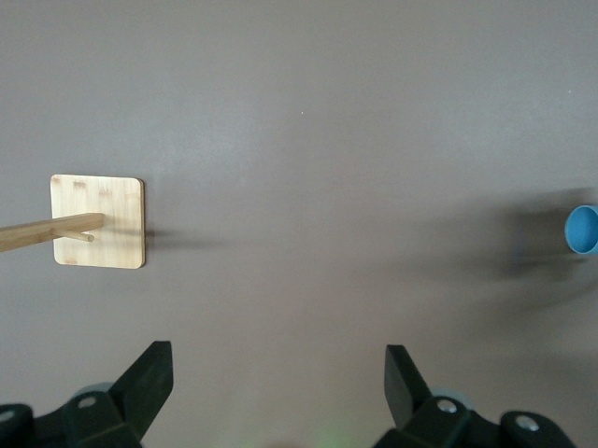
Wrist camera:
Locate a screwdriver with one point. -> This photo doesn't show any screwdriver.
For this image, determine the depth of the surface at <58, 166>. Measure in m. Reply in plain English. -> Roughly 0.628m.
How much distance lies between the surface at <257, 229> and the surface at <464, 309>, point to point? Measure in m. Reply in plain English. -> Just about 0.391m.
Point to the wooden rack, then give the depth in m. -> <98, 221>, 0.612m
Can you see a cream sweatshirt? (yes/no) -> No
